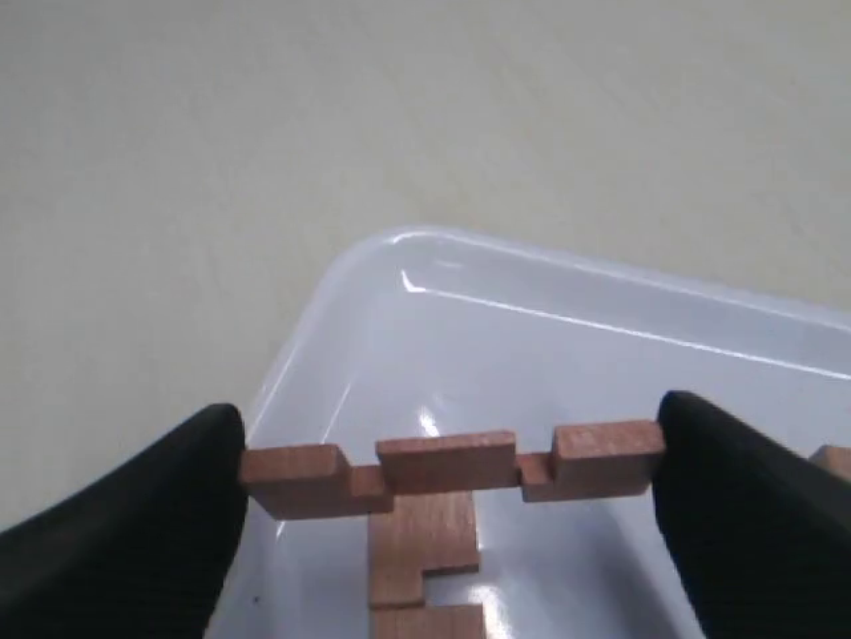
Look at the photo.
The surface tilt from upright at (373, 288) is 64 deg.
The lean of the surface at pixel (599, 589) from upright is 89 deg.
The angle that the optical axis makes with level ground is 54 deg.
